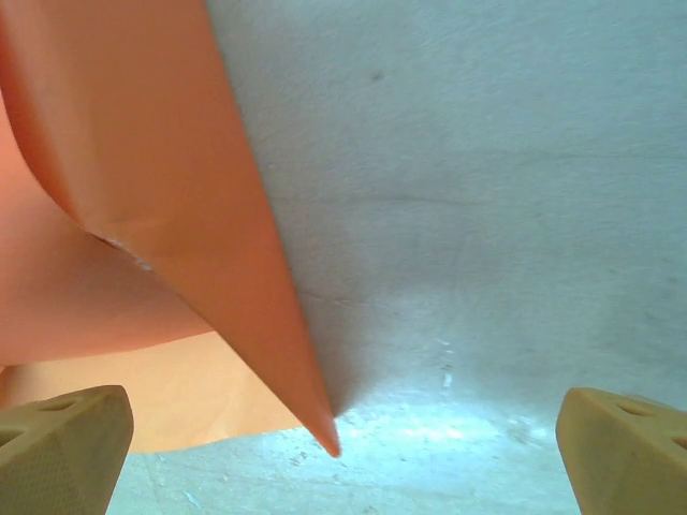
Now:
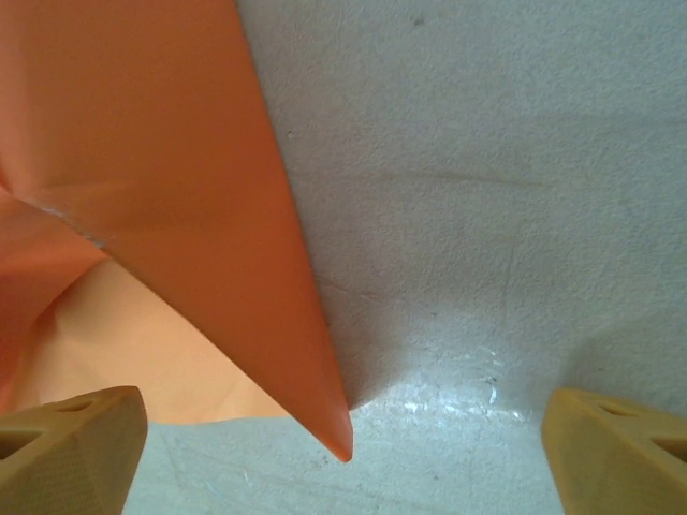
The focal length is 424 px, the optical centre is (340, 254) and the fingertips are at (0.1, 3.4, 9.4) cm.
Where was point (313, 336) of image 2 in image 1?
[294, 337]
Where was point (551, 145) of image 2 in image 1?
[481, 173]
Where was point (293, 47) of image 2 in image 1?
[273, 94]
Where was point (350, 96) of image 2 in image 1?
[322, 134]
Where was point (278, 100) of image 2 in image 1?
[260, 137]
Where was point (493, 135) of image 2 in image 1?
[438, 165]
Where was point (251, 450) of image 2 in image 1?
[232, 454]
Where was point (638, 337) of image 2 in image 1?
[556, 321]
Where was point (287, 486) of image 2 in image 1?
[267, 486]
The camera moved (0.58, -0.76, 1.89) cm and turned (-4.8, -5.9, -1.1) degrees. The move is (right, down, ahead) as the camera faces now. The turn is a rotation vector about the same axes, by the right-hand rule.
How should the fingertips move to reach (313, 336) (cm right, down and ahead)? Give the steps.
Match in image 1: (294, 337)
Lens distortion: small
Corrected for the turn = (294, 337) rotated by (4.8, 5.9, 1.1) degrees = (337, 300)
Parallax in y = 300 − 336 = -36 px
Pixels from centre = 300 − 254 = 46 px
Depth = (focal length × move down − pixels from centre × move ahead) / parallax = (424 × (-0.76) − 46 × 1.89) / (-36) = (-322.24 − 86.94) / (-36) = -409.18 / (-36) = 11.4 cm
Right of the camera = (x − centre x) × depth / focal length = (313 − 340) × 11.4 / 424 = -0.7 cm
Down from the camera = (y − centre y) × depth / focal length = (336 − 254) × 11.4 / 424 = 2.2 cm
Offset = (right, down, depth) − fingertips = (-0.7, 2.2, 11.4) − (0.1, 3.4, 9.4) = (-0.8, -1.2, 2.0) cm
Between the fingers? no
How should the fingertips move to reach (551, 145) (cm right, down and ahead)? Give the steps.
Match in image 1: (481, 173)
Lens distortion: small, but the point shifts too little to triangulate reliably
Estimated depth ≈ 8.9 cm
Right of the camera = (x − centre x) × depth / focal length = (551 − 340) × 8.9 / 424 = 4.4 cm
Down from the camera = (y − centre y) × depth / focal length = (145 − 254) × 8.9 / 424 = -2.3 cm
Offset = (right, down, depth) − fingertips = (4.4, -2.3, 8.9) − (0.1, 3.4, 9.4) = (4.3, -5.7, -0.5) cm
Between the fingers? no
